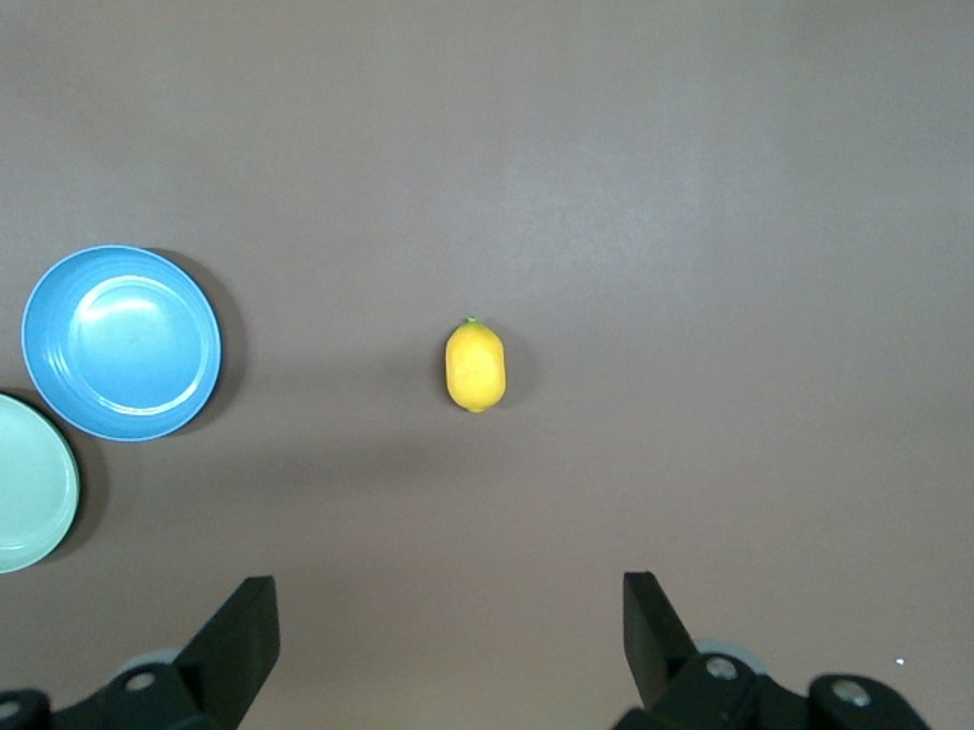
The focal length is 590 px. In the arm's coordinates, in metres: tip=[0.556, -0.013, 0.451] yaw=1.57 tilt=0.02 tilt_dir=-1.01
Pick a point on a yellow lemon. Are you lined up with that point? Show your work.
Yellow lemon: pixel (475, 350)
Where the gripper would land: (483, 377)
Error right in the image ≈ -0.007 m
Error up in the image ≈ 0.025 m
Image right, in the arm's axes = (cos(yaw), sin(yaw)) = (cos(1.57), sin(1.57)) = (0.001, 1.000)
Image up, in the arm's axes = (-sin(yaw), cos(yaw)) = (-1.000, 0.001)
Move = error right × image right + error up × image up = -0.007 × (0.001, 1.000) + 0.025 × (-1.000, 0.001) = (-0.025, -0.007) m
Target = tip + move = (0.556, -0.013) + (-0.025, -0.007) = (0.531, -0.020) m
Distance to move = √((-0.025)² + (-0.007)²) = 0.026 m
Lined up (within 0.02 m)? 0.026 ≥ 0.02, so no
